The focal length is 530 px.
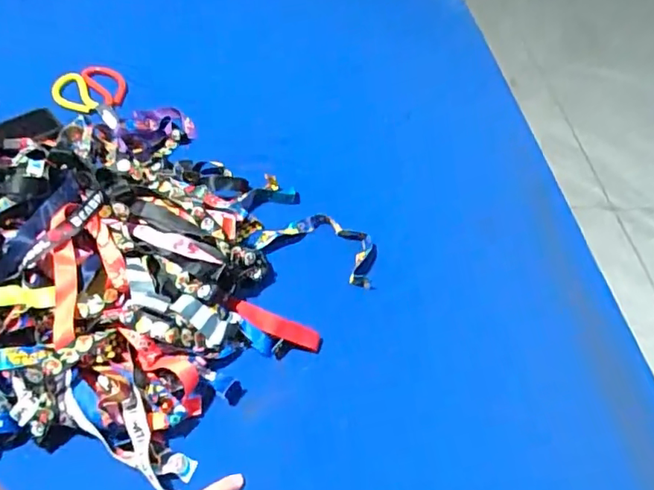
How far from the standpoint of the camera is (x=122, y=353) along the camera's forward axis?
21.17 inches

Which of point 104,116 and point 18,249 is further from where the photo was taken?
point 104,116

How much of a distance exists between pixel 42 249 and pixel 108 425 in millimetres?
203

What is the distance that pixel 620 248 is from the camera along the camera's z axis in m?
1.932

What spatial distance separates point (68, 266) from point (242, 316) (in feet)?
0.630

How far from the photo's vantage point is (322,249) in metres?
0.683

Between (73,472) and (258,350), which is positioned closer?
(73,472)

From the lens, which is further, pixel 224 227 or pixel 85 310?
pixel 224 227

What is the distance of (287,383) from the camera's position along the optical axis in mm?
592

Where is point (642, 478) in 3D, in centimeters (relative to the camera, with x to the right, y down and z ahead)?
(37.0, 27.4, 61.7)

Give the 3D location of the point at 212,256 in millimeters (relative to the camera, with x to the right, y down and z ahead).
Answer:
(-131, 13, 602)

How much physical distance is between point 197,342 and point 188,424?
8.3 centimetres

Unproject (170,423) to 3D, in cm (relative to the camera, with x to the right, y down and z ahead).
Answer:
(-15.1, 17.3, 50.8)

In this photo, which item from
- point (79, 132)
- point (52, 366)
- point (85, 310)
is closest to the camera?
point (52, 366)

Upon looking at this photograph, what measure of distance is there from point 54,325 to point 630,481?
670mm

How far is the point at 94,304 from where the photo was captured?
55.4 centimetres

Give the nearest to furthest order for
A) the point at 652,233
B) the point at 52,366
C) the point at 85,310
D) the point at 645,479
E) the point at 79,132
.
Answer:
the point at 52,366 → the point at 85,310 → the point at 645,479 → the point at 79,132 → the point at 652,233

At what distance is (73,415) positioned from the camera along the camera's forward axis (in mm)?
502

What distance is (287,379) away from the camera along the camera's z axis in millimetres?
593

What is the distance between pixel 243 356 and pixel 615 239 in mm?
1809

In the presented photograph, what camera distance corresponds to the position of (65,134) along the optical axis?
29.02 inches

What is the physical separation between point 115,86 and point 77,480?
0.661 meters

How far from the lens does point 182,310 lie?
0.563 metres
